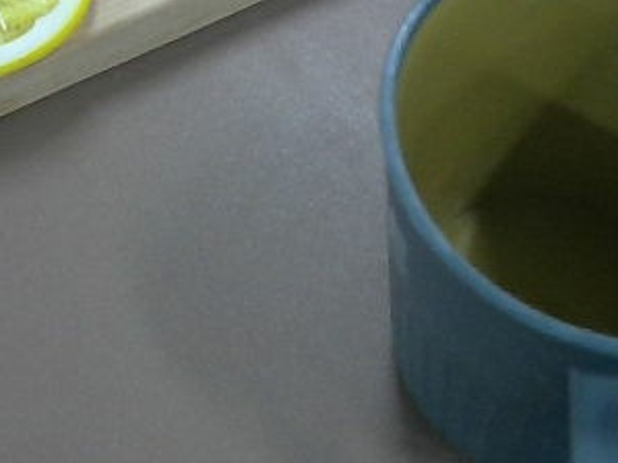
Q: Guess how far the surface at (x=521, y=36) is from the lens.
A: 0.190m.
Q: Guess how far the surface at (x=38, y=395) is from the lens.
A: 0.240m.
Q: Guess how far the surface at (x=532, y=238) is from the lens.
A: 0.246m.
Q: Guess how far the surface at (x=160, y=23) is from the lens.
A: 0.276m.
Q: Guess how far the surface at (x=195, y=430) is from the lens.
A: 0.233m.
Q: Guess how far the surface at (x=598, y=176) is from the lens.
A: 0.231m.
